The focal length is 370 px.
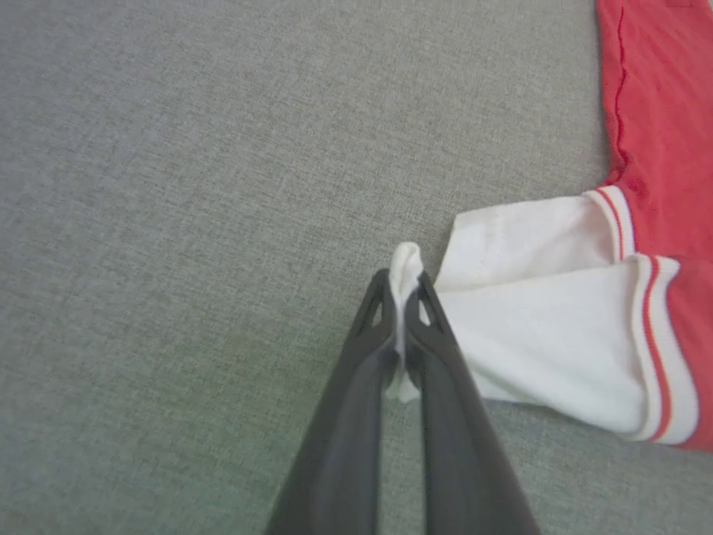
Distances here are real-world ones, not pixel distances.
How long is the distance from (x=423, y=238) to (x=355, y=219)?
27mm

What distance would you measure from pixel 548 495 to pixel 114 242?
17.2cm

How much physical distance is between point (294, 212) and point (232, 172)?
0.029m

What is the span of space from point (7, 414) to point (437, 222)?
153mm

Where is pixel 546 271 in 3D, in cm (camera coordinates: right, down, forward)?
(7.6, 0.2, 13.8)

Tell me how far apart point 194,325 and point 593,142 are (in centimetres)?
19.4

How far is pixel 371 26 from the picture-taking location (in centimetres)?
17.7

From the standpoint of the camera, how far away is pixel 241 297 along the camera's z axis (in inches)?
4.99

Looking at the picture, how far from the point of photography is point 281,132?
14.8 cm

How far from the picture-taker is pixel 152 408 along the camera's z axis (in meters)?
0.116

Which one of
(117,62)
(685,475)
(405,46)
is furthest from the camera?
(405,46)

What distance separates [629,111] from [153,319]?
0.236 meters

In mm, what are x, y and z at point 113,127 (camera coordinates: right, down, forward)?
(-93, -54, 142)

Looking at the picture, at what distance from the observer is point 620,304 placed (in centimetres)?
12.1

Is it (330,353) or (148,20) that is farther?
(148,20)

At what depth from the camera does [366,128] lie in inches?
6.03

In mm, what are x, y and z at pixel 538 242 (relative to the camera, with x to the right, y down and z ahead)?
(74, -10, 140)

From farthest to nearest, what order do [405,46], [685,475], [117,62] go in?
1. [405,46]
2. [117,62]
3. [685,475]

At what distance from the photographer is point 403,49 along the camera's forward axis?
0.173m

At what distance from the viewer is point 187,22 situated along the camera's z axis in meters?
0.166

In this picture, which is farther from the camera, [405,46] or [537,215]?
[405,46]

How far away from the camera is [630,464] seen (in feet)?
0.404

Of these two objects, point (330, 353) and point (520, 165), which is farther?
point (520, 165)
